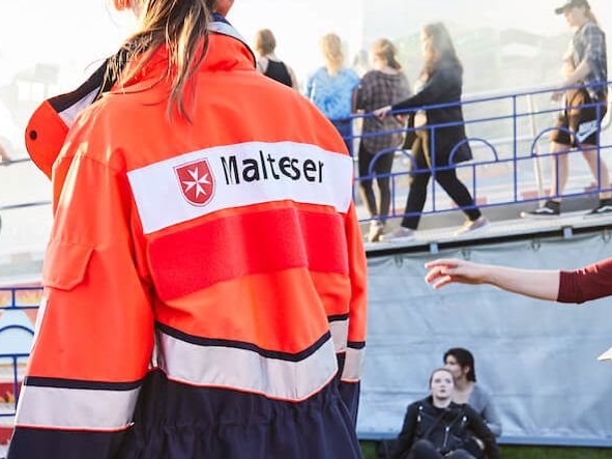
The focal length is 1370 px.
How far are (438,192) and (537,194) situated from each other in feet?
3.72

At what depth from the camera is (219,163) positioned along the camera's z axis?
2396 mm

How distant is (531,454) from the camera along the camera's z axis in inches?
361

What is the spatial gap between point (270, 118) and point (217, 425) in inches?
22.5

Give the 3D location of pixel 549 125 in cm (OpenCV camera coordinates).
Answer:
(216, -93, 1253)

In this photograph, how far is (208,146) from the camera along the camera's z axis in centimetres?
240

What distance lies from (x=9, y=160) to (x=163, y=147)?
11533 millimetres

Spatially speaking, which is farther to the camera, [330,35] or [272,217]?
[330,35]

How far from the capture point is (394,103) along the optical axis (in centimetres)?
1140

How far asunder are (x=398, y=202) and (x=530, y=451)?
3.50m

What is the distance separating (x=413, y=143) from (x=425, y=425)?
3539 mm

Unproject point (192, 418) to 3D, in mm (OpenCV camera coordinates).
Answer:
(-195, 322, 2330)

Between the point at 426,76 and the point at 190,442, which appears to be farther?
the point at 426,76

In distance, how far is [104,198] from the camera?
2.28m

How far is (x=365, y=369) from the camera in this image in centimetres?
999

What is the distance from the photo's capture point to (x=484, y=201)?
1235cm

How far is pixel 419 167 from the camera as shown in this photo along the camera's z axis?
36.6 feet

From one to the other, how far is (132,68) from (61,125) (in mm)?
169

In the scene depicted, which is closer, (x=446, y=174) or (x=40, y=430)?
(x=40, y=430)

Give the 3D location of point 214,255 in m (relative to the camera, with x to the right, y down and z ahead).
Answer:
(-0.16, 0.04, 2.35)

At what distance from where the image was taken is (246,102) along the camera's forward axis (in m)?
2.50
